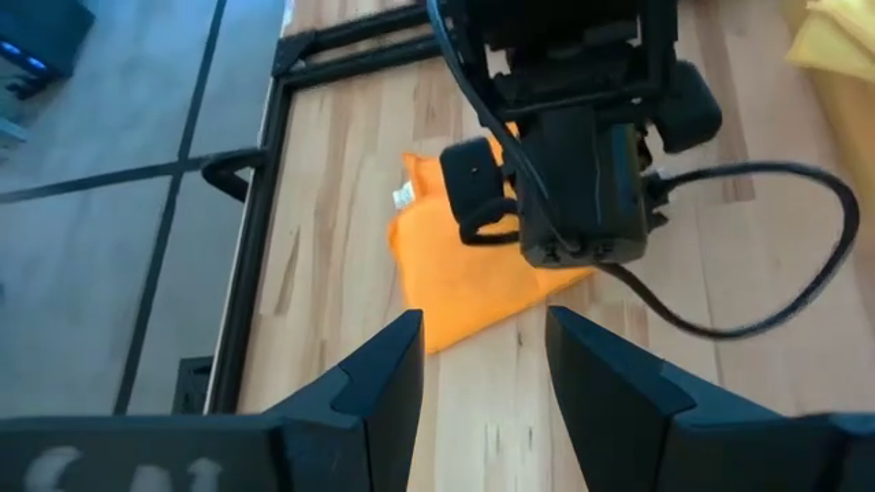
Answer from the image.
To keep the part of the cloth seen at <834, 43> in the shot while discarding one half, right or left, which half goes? left
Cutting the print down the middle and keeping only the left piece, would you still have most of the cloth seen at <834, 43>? no
